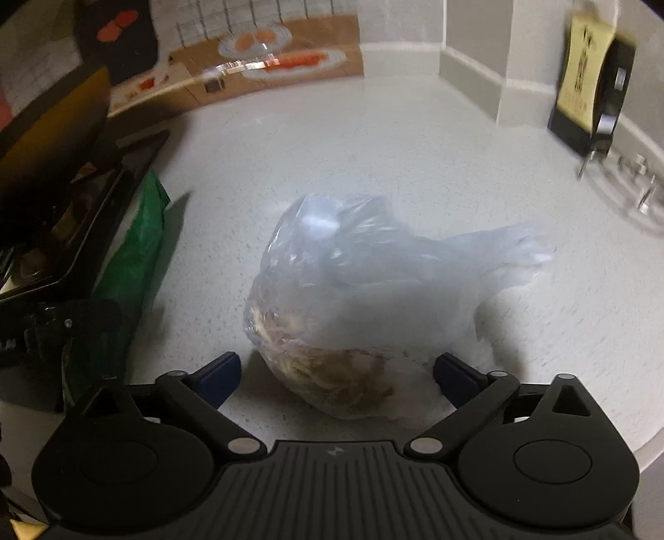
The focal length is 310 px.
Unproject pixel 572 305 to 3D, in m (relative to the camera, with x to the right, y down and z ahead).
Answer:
(0.156, 0.016, 0.160)

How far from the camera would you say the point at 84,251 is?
23.2cm

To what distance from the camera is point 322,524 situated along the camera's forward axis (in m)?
0.04

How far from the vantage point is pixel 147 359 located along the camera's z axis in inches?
6.59

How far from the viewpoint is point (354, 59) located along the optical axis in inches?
15.96

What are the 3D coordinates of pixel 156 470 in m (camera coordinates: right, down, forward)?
(-0.035, 0.036, 0.044)

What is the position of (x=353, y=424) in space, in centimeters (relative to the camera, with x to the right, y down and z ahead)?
(0.8, 6.6, 13.2)

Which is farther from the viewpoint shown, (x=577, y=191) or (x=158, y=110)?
(x=158, y=110)

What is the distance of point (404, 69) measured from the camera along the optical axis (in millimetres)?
422

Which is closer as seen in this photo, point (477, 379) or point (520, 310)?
point (477, 379)

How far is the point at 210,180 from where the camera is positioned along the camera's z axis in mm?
279

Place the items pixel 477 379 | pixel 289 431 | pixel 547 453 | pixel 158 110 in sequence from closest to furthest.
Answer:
pixel 547 453, pixel 477 379, pixel 289 431, pixel 158 110

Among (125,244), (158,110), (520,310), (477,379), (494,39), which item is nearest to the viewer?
(477,379)

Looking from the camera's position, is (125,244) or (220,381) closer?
(220,381)

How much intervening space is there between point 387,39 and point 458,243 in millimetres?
418

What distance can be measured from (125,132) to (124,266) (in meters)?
0.43

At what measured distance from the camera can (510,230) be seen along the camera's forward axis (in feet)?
0.67

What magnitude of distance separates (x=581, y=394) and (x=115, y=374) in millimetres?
233

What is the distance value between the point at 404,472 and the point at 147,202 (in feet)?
0.85

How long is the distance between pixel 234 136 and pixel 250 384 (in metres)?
0.31

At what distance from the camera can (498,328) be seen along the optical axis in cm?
15.9

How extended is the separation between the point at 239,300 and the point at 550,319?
0.20 metres

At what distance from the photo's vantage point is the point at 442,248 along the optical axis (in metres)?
0.20
